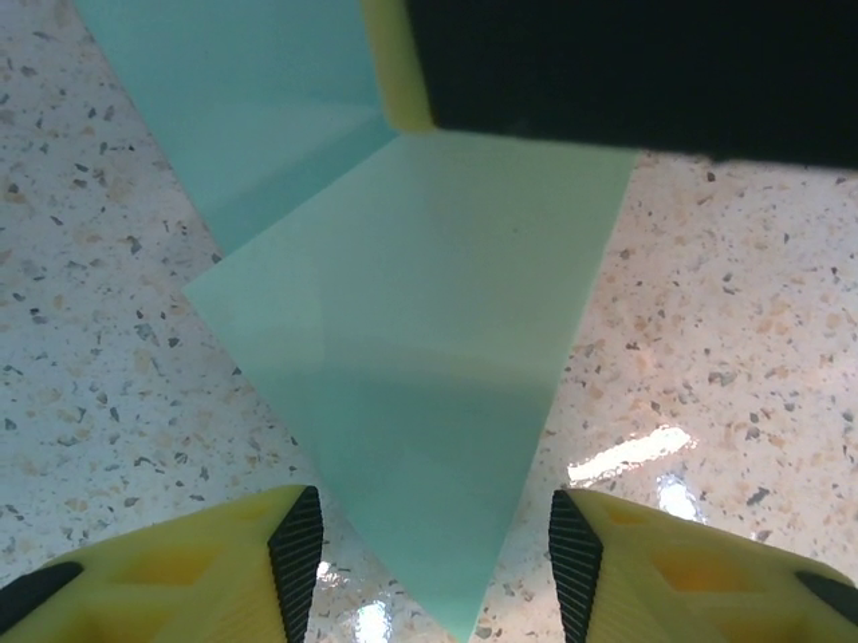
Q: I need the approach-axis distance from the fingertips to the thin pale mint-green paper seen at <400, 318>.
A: ~3.3cm.
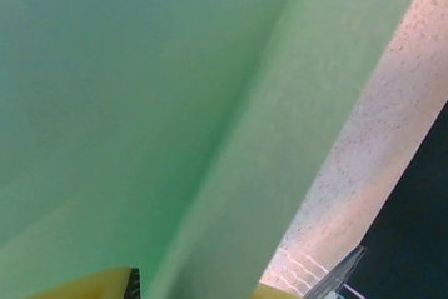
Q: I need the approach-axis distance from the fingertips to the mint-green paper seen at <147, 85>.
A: ~3.3cm.
